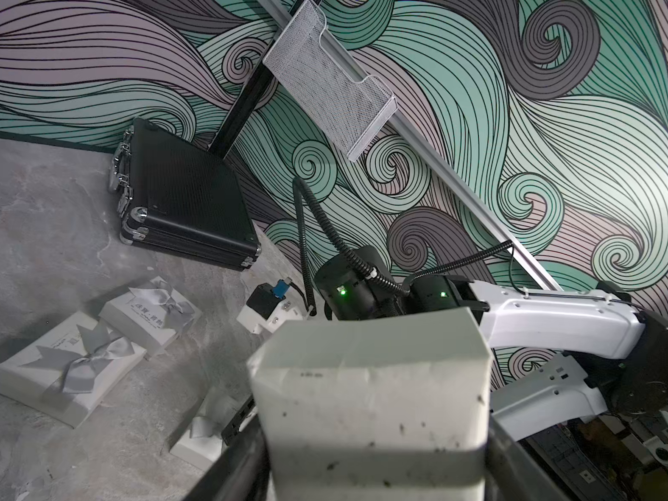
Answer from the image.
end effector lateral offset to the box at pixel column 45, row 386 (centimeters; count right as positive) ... -27.4
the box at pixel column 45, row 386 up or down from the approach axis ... down
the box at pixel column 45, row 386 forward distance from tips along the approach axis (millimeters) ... 107
